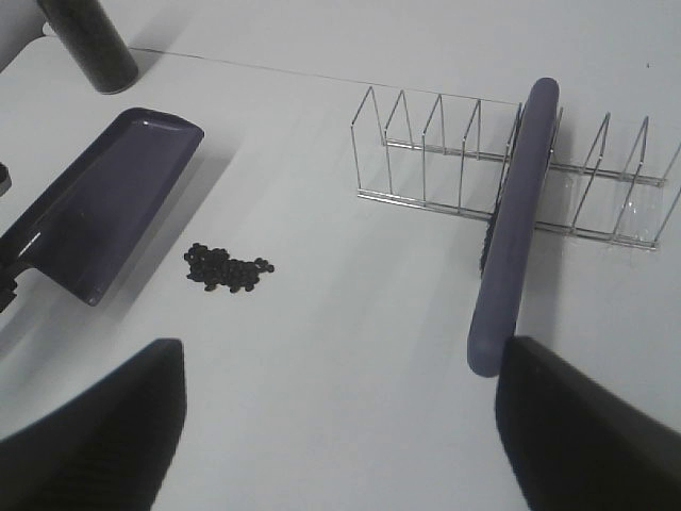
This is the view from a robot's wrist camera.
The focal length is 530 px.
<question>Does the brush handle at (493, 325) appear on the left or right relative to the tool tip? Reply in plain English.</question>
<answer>In the photo, the brush handle at (493, 325) is found to the right of the gripper.</answer>
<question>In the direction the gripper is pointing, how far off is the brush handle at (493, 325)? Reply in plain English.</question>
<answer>For the fingertips to be even with the brush handle at (493, 325), the arm must advance 20.4 cm.</answer>
